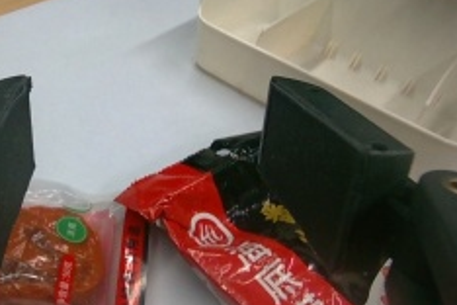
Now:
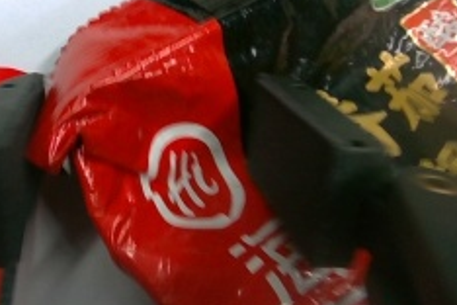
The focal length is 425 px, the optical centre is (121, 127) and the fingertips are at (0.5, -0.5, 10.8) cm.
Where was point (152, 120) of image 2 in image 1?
[190, 209]
